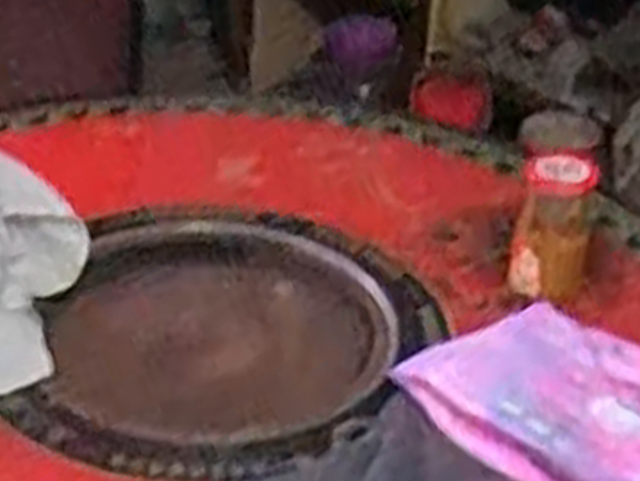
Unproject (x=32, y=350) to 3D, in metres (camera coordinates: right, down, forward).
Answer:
(-0.207, 0.079, 0.988)

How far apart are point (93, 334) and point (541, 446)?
372mm

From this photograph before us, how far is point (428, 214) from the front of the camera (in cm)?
121.0

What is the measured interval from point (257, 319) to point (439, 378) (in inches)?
7.84

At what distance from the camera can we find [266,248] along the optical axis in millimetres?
1143

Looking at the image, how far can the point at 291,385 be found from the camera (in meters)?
1.081

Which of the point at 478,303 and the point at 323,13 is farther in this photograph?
the point at 323,13

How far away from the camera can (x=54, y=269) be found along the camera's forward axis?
1049 millimetres

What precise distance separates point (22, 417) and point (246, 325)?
209 millimetres

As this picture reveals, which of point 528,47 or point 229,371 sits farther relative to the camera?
point 528,47

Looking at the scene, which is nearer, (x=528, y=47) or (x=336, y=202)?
(x=336, y=202)

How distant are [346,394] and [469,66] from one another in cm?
92.3

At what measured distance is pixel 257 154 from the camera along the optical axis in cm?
128.3

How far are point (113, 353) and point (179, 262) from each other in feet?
0.322

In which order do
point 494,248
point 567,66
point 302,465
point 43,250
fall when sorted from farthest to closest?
point 567,66 → point 494,248 → point 43,250 → point 302,465

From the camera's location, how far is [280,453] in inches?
37.56

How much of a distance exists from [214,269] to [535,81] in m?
0.849

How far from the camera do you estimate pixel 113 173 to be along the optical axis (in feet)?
4.206

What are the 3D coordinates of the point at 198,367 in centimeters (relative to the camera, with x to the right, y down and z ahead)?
(-9.6, 10.0, 109.2)

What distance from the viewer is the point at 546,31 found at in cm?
182.8

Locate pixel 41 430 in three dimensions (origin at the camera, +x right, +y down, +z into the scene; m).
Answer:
(-0.195, 0.133, 0.965)

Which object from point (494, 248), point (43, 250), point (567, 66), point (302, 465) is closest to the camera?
point (302, 465)

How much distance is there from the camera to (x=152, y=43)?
2.345m
